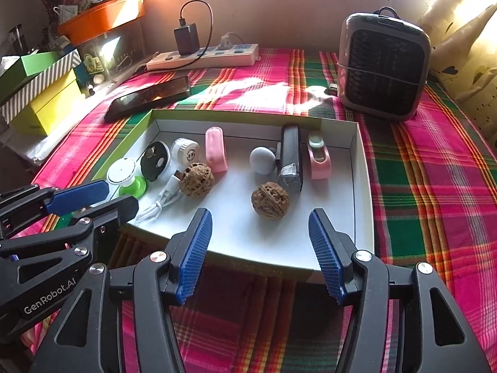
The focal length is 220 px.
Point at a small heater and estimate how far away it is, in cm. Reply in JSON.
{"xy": [384, 53], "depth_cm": 20.6}
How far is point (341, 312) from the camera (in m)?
0.12
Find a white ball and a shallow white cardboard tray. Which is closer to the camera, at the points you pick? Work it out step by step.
White ball: pixel (263, 160), depth ≈ 20.1 cm
Shallow white cardboard tray: pixel (245, 238), depth ≈ 16.6 cm
Comparison: 16.6 < 20.1
Answer: shallow white cardboard tray
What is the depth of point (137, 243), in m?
0.16
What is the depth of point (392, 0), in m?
0.35
